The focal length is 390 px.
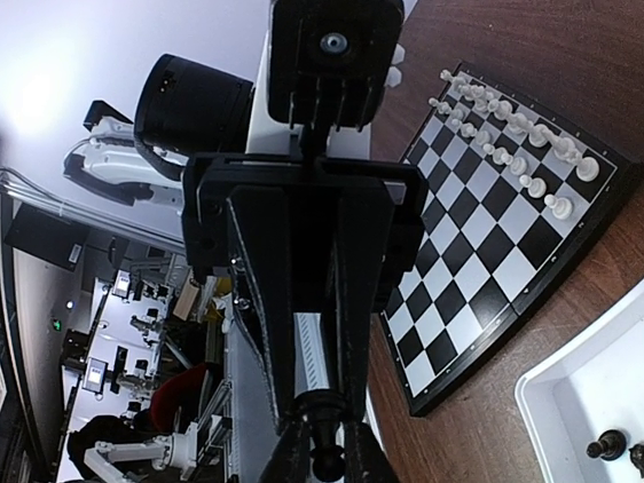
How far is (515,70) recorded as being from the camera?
34.3cm

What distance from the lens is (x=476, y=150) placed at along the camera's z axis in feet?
1.153

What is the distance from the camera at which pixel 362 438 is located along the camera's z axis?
0.267ft

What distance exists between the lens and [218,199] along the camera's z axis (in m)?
0.140

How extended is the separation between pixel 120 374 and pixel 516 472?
3883mm

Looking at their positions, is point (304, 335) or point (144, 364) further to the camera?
point (144, 364)

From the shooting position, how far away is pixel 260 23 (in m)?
0.643

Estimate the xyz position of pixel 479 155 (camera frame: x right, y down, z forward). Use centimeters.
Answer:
(15.0, -8.2, 34.4)

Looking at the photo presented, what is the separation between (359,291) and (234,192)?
0.054m

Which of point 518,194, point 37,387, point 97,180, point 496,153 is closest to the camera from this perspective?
point 518,194

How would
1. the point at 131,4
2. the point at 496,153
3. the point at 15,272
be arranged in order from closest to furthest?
1. the point at 496,153
2. the point at 131,4
3. the point at 15,272

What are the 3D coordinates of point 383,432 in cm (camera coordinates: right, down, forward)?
(6.5, 20.3, 37.6)

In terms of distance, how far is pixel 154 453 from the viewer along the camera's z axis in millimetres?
964

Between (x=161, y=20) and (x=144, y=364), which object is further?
(x=144, y=364)

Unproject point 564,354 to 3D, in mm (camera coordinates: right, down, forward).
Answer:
(141, 67, 191)

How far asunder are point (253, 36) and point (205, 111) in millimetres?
564

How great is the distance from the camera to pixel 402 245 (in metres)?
0.173

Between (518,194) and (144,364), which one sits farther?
(144,364)

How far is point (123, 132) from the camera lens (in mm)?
350

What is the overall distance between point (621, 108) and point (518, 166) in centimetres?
10.2

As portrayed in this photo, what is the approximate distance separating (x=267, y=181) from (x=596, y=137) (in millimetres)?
242

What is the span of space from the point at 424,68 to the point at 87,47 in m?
0.628

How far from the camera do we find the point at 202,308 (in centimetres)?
112.2
